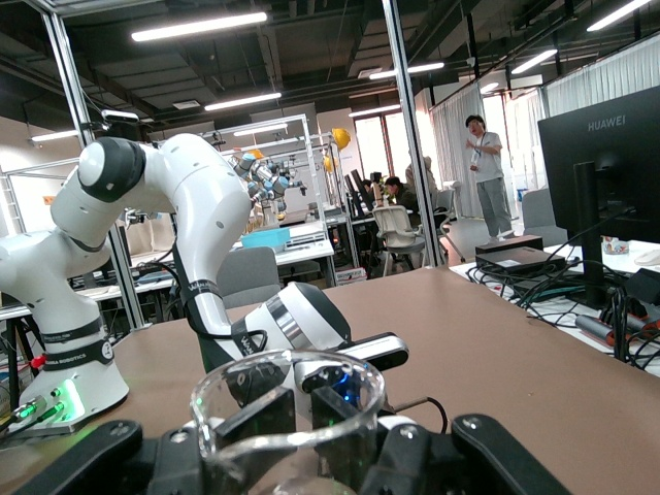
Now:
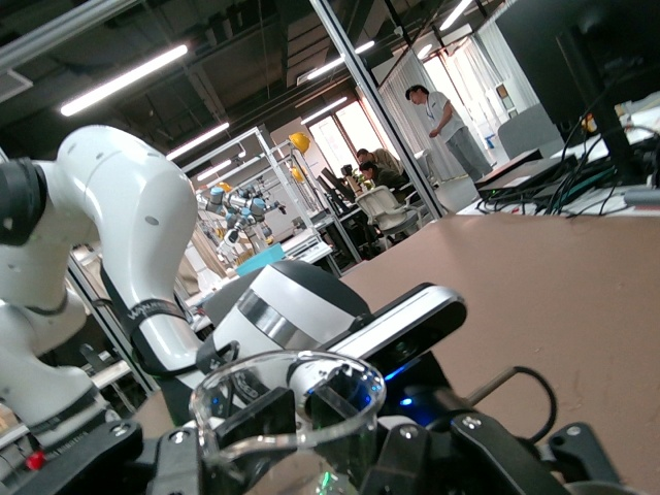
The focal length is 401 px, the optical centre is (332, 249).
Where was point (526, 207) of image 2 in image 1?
[505, 290]
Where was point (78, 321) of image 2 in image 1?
[105, 259]
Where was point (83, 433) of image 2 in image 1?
[83, 355]
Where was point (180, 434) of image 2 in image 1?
on the gripper
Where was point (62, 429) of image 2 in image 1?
[68, 344]
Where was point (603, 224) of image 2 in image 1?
[551, 335]
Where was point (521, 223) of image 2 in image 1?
[494, 303]
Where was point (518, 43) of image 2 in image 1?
[549, 149]
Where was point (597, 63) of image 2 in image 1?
[600, 198]
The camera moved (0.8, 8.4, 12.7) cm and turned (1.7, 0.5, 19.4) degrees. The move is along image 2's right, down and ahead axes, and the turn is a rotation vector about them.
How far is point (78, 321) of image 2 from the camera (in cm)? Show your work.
In image 1: (105, 259)
Lens distortion: small
Corrected for the turn = (105, 259) rotated by (-1.7, -0.5, -19.4) degrees = (118, 347)
Disparity in x = 118 - 78 = 40 px
Pixels from centre = 118 - 332 = -214 px
Depth = (focal length * move right - pixels from centre * move ahead) / disparity = (401 * 0.8 - (-214) * 12.7) / 40 = (320.8 - (-2717.8)) / 40 = 3038.6 / 40 = 76.0 cm
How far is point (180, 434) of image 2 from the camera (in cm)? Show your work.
In image 1: it moves with the camera, so can't triangulate
Depth by eye ≈ 11.1 cm
